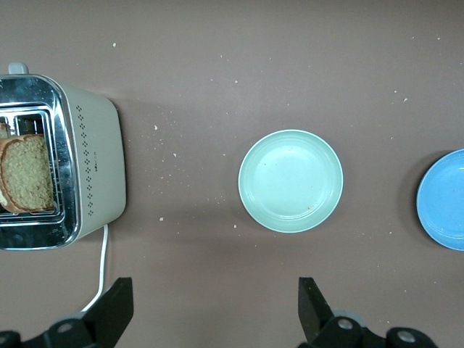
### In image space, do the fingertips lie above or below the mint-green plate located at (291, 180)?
below

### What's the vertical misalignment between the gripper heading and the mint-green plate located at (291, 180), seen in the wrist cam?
2.2 centimetres up

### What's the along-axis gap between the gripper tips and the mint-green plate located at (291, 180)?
approximately 38.8 centimetres

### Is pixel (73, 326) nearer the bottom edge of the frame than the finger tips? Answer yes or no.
yes

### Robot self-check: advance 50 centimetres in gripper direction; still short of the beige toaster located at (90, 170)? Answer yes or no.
no

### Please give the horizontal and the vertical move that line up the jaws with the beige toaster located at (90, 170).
21.1 centimetres left, then 4.9 centimetres up

